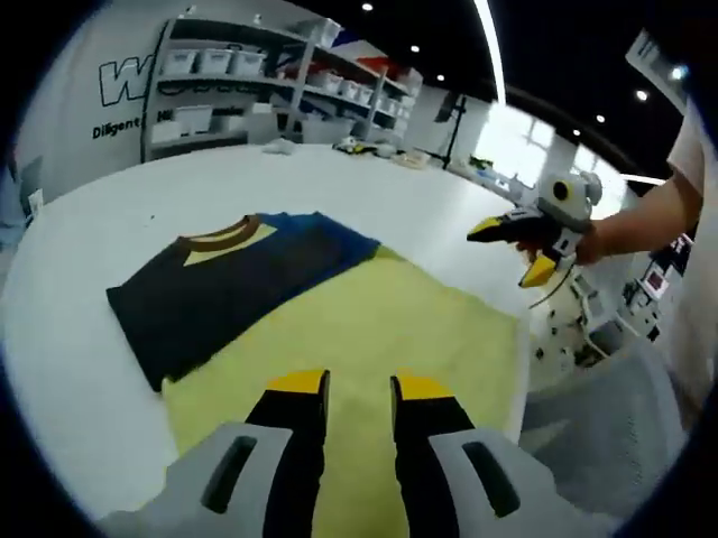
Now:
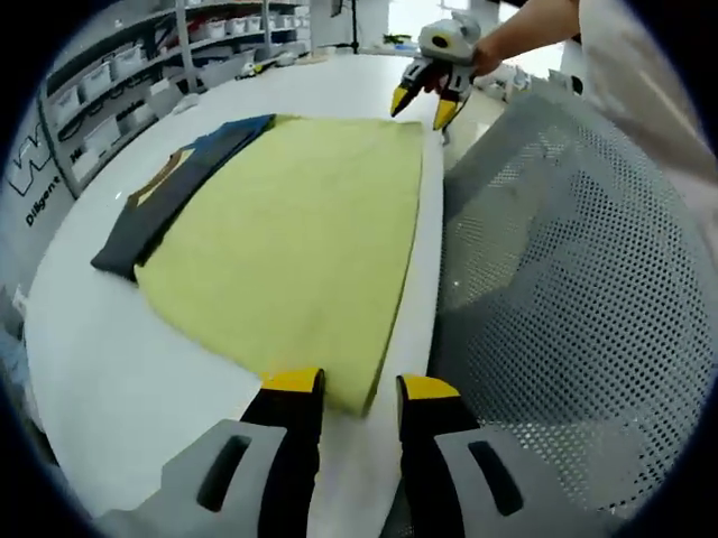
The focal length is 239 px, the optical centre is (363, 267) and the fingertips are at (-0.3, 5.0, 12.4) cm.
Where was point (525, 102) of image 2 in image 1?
[620, 362]
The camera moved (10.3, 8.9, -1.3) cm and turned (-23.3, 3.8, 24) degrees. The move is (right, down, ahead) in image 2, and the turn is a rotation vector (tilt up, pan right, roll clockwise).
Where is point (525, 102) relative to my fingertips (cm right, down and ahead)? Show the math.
In image 1: (620, 362)
Lens distortion: too large to triangulate
Estimated depth ≈ 14.8 cm
Right of the camera ≈ 15.7 cm
Down from the camera ≈ -16.1 cm
Offset = (right, down, depth) - fingertips = (15.7, -16.1, 14.8) - (-0.3, 5.0, 12.4) = (16.0, -21.1, 2.4) cm
Between the fingers? no
